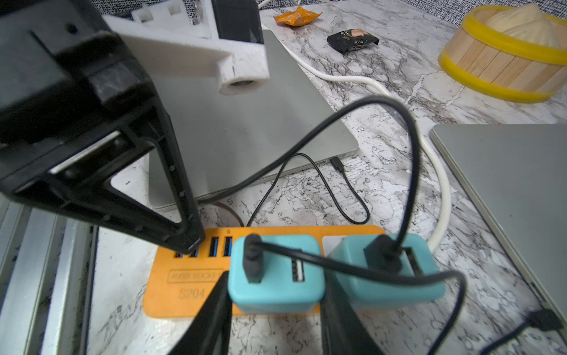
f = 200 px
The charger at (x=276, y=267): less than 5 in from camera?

yep

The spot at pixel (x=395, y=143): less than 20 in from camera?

yep

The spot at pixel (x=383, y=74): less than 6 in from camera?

nope

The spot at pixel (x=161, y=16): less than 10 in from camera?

yep

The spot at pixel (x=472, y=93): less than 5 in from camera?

nope

